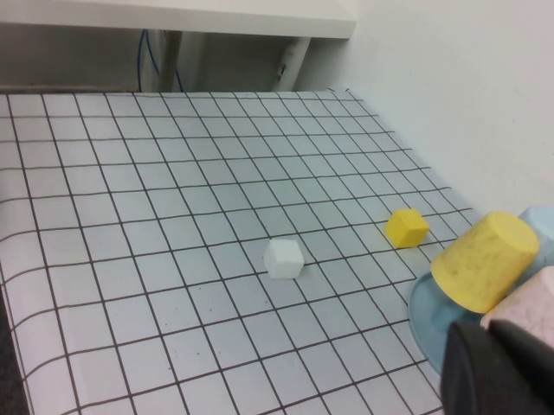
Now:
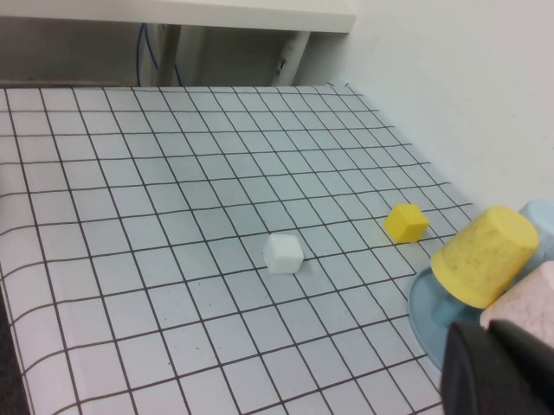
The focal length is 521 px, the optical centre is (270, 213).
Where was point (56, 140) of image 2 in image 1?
[58, 145]
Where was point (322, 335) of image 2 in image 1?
[322, 339]
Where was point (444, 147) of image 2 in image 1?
[444, 152]
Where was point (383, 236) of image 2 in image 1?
[383, 241]
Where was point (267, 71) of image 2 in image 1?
[268, 76]
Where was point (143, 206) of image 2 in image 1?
[144, 211]
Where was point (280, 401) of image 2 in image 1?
[280, 406]
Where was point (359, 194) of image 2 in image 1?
[360, 198]
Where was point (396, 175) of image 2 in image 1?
[397, 180]
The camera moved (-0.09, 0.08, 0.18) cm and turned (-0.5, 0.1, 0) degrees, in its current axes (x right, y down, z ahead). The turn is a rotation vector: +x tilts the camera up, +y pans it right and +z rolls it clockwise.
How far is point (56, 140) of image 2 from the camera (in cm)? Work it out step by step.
Same point in image 1: (58, 145)
Lens distortion: small
Without the rotation = (58, 145) rotated by (0.5, -0.1, 0) degrees = (57, 140)
Disparity in x = 57 - 56 = 1 px, too small to triangulate
Estimated depth ≈ 59.5 cm
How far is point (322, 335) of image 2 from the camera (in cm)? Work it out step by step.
Same point in image 1: (322, 339)
Lens distortion: small
Without the rotation = (322, 339) rotated by (0.5, -0.1, 0) degrees = (321, 334)
Disparity in x = 321 - 322 = -1 px, too small to triangulate
Estimated depth ≈ 51.4 cm
